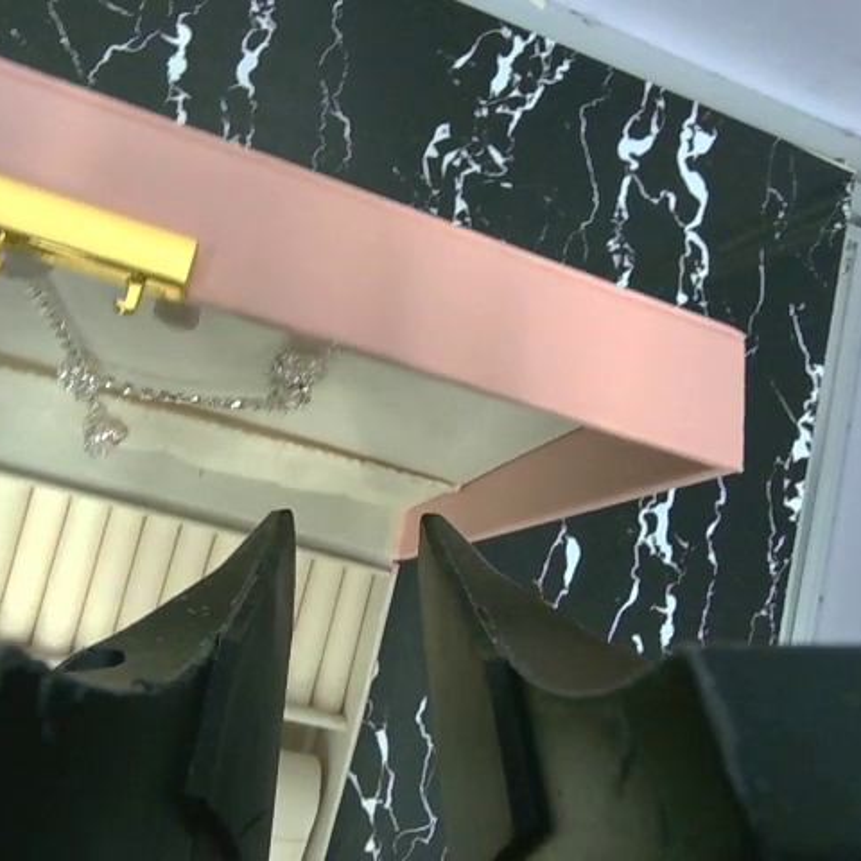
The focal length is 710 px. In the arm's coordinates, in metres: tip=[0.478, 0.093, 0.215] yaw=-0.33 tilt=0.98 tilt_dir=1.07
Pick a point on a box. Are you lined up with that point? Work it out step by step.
Box: at (503, 393)
Where the gripper would land, going straight down: (257, 512)
Gap right in the image ≈ 0.013 m
Gap up in the image ≈ 0.024 m
Image right, in the arm's axes = (cos(yaw), sin(yaw)) = (cos(-0.33), sin(-0.33)) = (0.946, -0.324)
Image up, in the arm's axes = (-sin(yaw), cos(yaw)) = (0.324, 0.946)
Move = gap right * image right + gap up * image up = 0.013 * (0.946, -0.324) + 0.024 * (0.324, 0.946) = (0.020, 0.018) m
New position = tip + move = (0.478, 0.093) + (0.020, 0.018) = (0.498, 0.111) m
Length of the move = sqrt(0.020^2 + 0.018^2) = 0.027 m
Lined up (within 0.02 m)? 0.027 >= 0.02, so no
